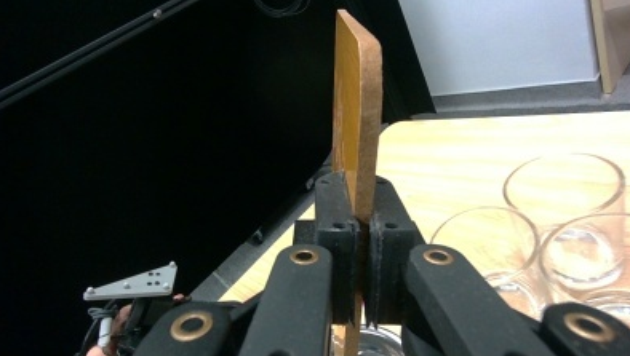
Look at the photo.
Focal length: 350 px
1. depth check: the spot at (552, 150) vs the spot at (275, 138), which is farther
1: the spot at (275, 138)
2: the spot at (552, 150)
1
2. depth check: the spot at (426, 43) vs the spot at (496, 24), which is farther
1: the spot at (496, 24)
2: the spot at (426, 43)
2
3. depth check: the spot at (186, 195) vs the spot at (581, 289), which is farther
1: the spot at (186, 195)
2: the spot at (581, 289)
1
